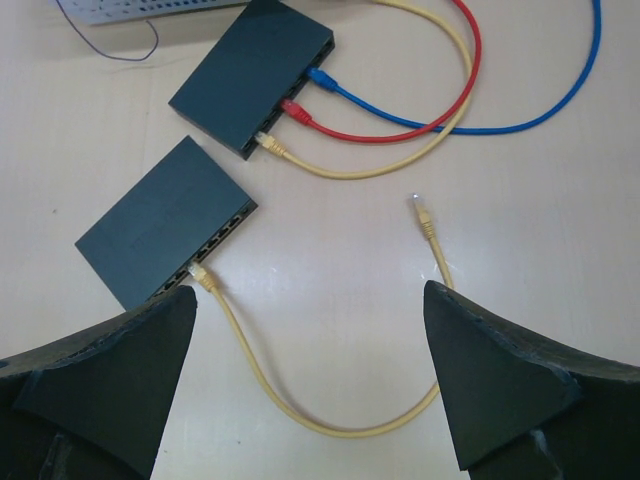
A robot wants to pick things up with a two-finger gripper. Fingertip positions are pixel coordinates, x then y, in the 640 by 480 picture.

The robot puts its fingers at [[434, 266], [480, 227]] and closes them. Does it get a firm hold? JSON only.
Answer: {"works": false, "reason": "misses"}

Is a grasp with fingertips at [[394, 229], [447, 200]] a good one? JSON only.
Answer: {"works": true}

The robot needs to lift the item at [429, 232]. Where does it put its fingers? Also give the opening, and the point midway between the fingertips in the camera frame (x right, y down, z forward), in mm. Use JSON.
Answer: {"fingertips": [[406, 222], [437, 210]], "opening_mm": 30, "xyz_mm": [93, -25, 368]}

